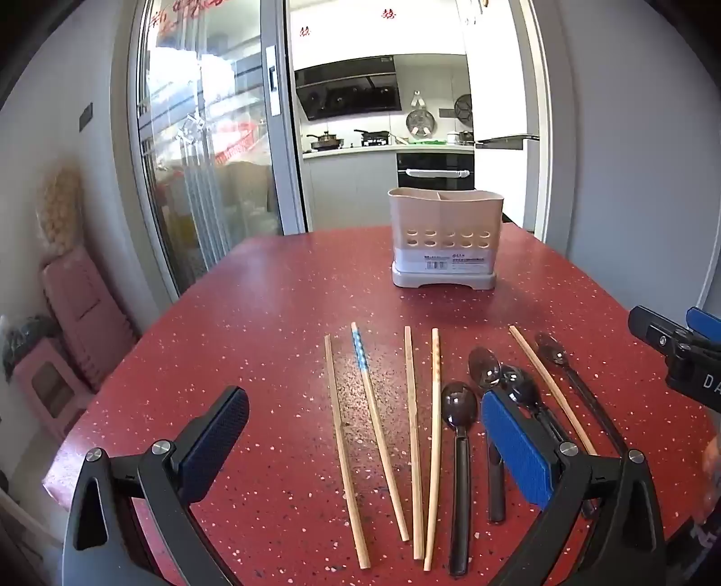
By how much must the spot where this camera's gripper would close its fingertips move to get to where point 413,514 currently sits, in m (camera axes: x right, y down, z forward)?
(0.031, 0.094, 0.007)

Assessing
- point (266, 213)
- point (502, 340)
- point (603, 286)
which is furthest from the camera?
point (266, 213)

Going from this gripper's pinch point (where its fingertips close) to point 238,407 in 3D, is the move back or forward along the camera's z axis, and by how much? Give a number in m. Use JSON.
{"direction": "back", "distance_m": 0.036}

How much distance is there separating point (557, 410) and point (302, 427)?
0.218 meters

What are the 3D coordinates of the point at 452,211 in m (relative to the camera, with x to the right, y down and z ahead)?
(0.109, -0.120, 0.319)

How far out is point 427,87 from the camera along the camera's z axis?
180.3 cm

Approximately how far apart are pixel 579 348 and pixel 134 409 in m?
0.505

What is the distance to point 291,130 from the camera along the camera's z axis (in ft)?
1.938

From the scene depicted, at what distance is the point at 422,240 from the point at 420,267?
3.9cm

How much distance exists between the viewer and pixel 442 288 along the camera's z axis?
1.246 feet

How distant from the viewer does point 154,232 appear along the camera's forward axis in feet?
2.748

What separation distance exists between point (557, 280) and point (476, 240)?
0.592 ft

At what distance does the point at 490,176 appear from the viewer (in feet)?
3.332

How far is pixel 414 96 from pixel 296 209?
2061mm

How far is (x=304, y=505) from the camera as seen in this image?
0.489 feet

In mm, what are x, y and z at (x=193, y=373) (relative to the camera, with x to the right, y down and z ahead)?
(-193, 73, 267)

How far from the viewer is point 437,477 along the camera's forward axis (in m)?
0.157

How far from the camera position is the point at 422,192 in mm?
381

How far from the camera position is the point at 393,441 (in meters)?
0.191

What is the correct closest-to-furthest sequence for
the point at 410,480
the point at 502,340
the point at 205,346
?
the point at 410,480
the point at 502,340
the point at 205,346

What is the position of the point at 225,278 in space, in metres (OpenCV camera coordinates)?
(-0.266, -0.057, 0.488)

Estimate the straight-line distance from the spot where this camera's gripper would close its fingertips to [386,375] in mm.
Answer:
126

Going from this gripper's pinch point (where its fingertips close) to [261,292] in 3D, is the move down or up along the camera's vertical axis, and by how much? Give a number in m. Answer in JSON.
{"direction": "up", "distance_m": 0.059}

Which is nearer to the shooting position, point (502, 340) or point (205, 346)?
point (502, 340)

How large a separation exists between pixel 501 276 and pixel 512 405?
364mm

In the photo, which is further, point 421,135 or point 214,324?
point 421,135

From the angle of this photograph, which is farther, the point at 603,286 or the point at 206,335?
the point at 603,286
